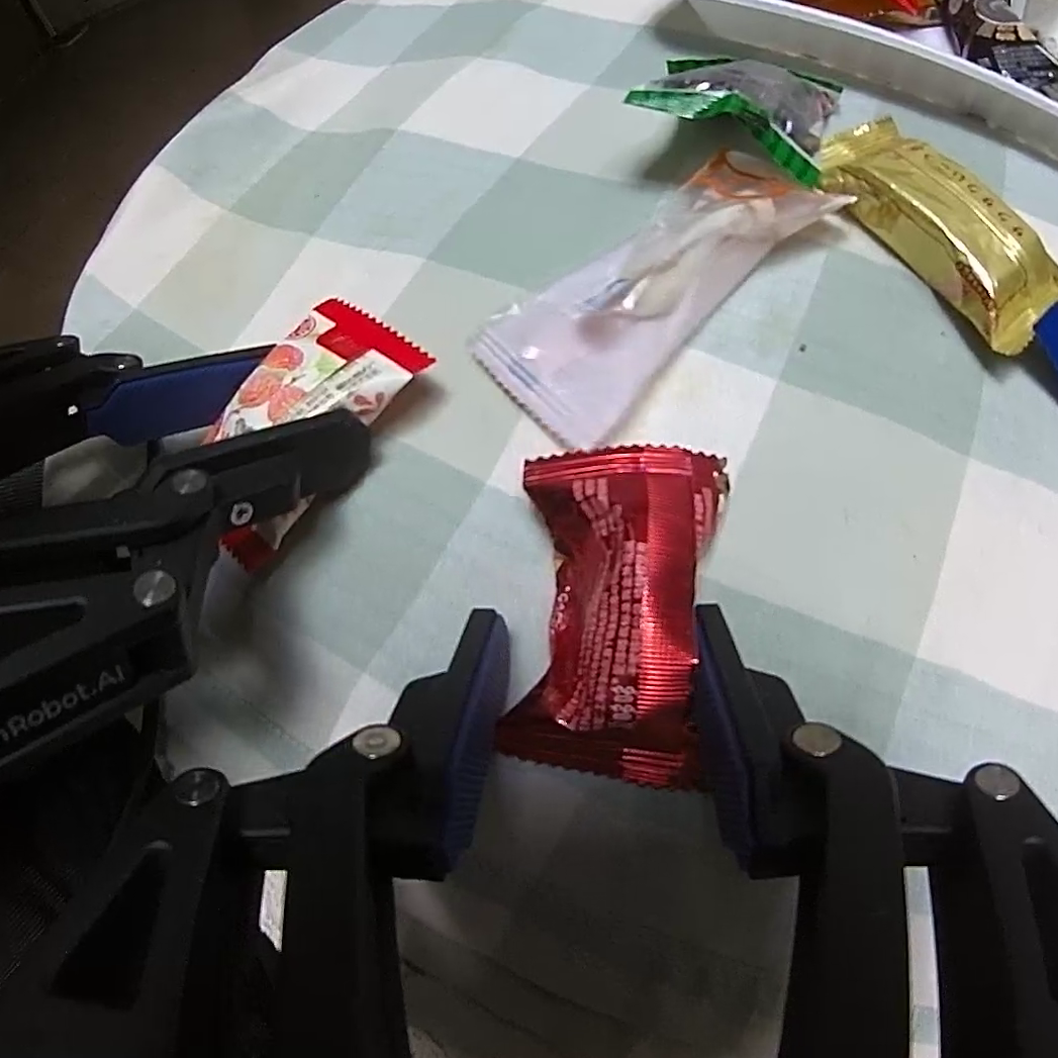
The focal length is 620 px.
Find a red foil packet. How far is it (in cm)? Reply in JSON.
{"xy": [626, 587], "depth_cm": 11.3}
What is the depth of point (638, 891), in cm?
10.1
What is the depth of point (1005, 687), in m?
0.108
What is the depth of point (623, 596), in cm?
11.3
